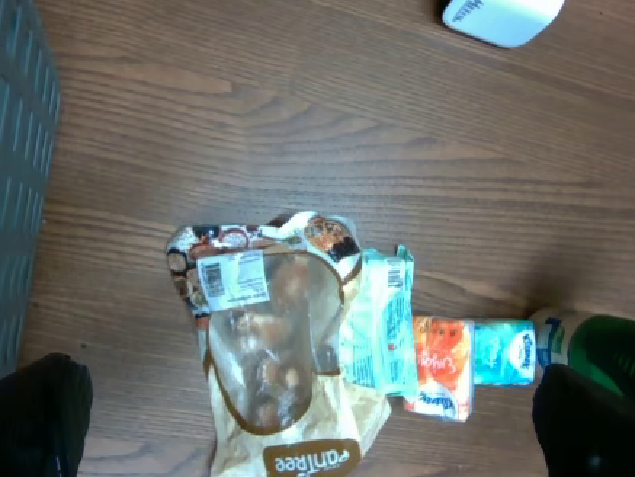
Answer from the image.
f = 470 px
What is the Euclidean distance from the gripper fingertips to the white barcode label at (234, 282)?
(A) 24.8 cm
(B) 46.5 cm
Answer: (A)
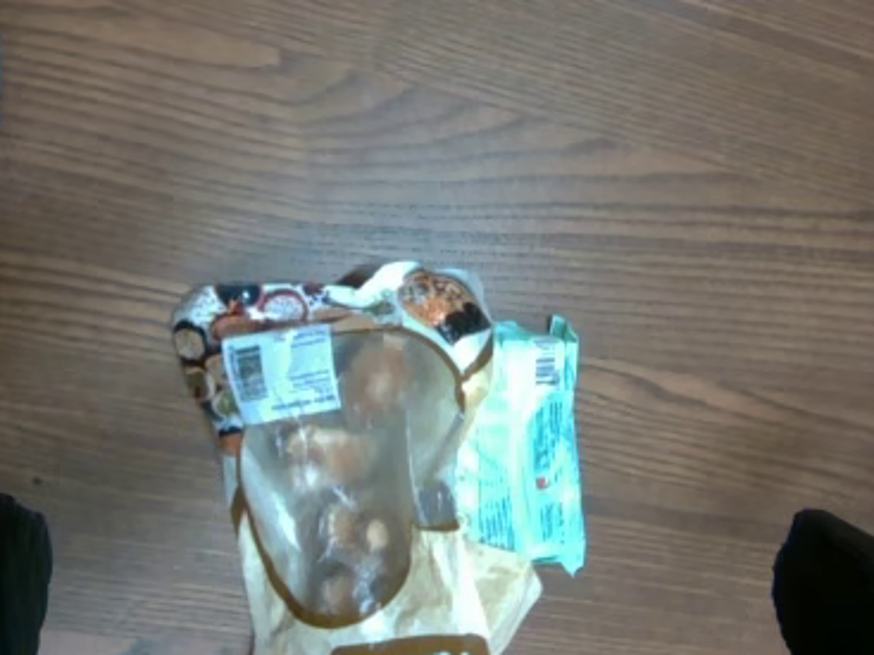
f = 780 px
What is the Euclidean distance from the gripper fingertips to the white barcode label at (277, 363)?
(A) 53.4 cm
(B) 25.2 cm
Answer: (B)
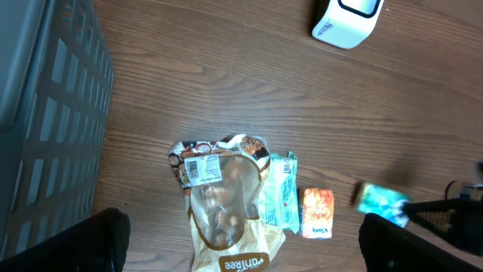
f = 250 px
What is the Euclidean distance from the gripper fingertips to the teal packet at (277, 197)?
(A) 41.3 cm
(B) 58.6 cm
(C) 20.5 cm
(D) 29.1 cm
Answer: (D)
